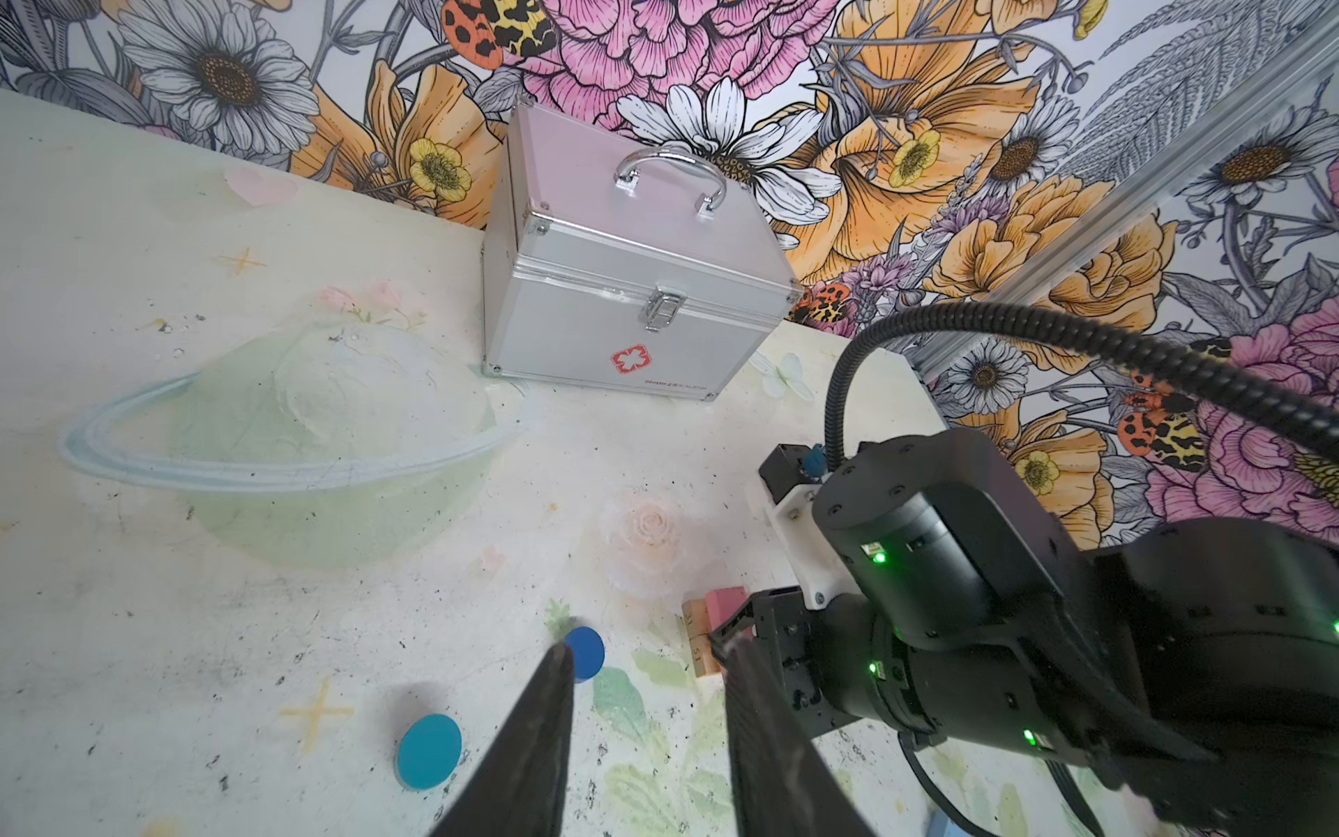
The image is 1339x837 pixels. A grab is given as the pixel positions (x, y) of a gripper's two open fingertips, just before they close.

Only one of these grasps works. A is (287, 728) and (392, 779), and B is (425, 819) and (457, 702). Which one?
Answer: B

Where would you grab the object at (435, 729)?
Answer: [[399, 714], [454, 796]]

